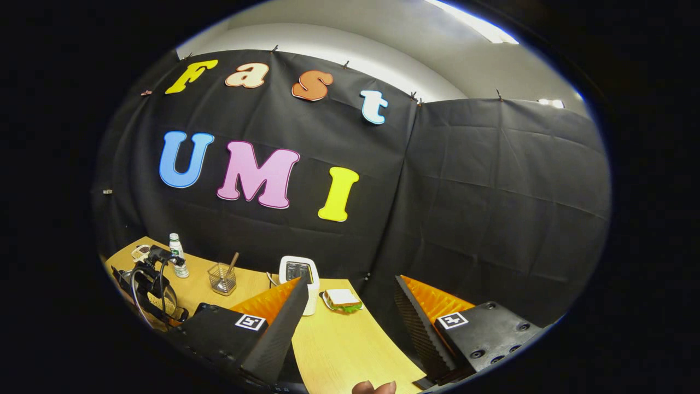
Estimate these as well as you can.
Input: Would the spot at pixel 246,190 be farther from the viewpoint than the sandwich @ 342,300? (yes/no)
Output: yes
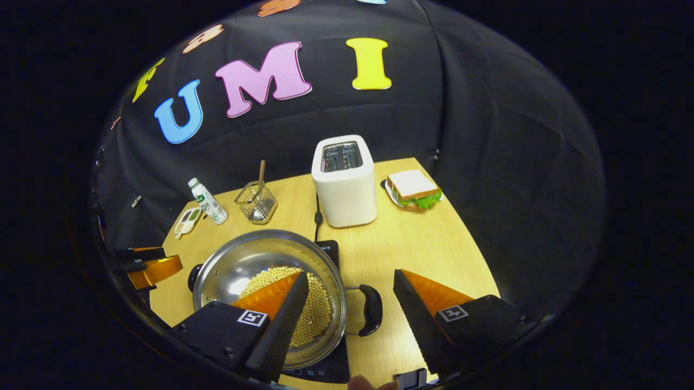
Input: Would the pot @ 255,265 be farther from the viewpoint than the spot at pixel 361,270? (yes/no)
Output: no
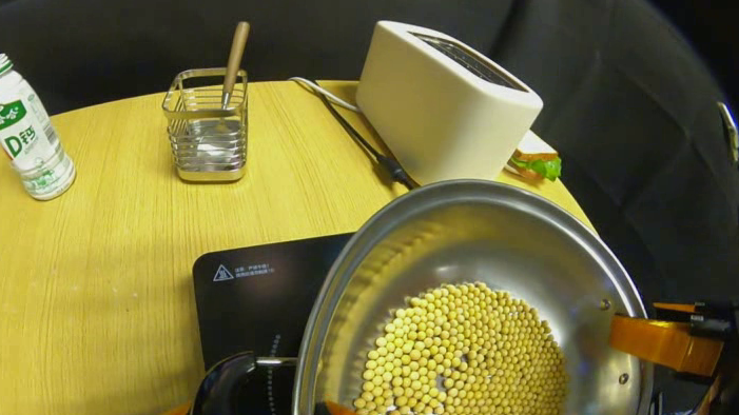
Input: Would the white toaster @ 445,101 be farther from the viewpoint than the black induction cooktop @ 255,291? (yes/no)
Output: yes
